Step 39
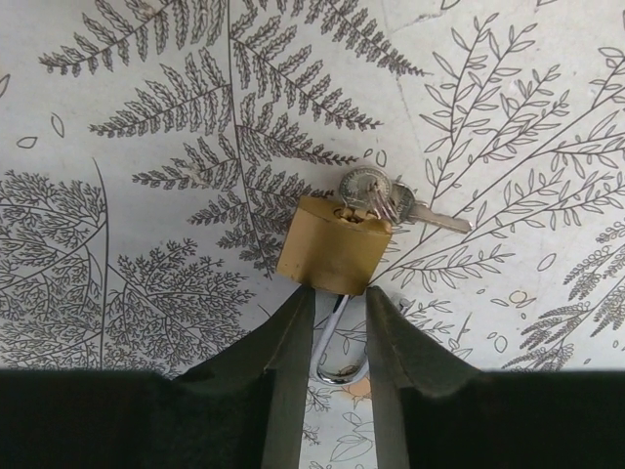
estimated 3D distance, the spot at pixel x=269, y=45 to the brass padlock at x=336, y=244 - 2 in
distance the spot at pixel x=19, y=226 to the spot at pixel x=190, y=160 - 3 in
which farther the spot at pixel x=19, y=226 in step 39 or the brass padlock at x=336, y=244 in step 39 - the spot at pixel x=19, y=226 in step 39
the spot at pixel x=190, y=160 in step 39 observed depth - 5 in
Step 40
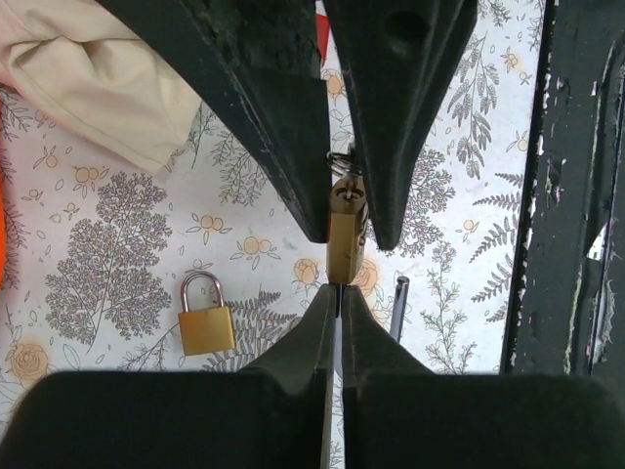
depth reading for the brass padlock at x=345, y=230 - 5 in
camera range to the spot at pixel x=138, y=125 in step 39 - 5 in
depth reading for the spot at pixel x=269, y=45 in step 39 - 4 in
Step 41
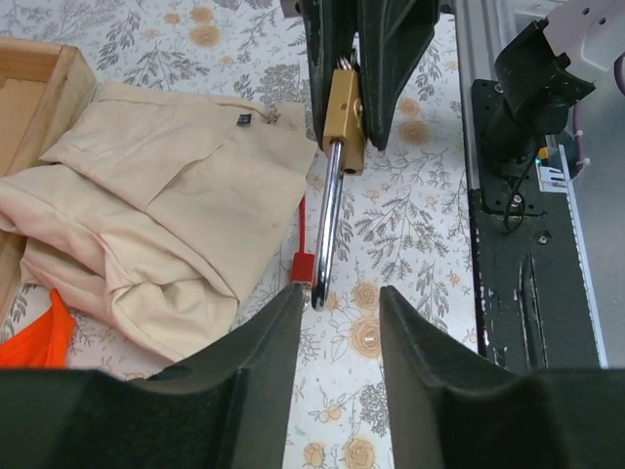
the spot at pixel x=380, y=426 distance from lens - 15 in
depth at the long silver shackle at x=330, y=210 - 5 in
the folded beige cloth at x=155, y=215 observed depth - 15 in
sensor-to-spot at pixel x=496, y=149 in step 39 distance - 5 in
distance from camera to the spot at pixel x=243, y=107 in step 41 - 20 in
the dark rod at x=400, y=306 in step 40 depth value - 12 in
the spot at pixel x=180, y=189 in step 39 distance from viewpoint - 5 in
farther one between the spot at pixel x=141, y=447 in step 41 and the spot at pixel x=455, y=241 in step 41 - the spot at pixel x=455, y=241 in step 41
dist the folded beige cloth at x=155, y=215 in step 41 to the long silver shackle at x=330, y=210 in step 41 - 11 in
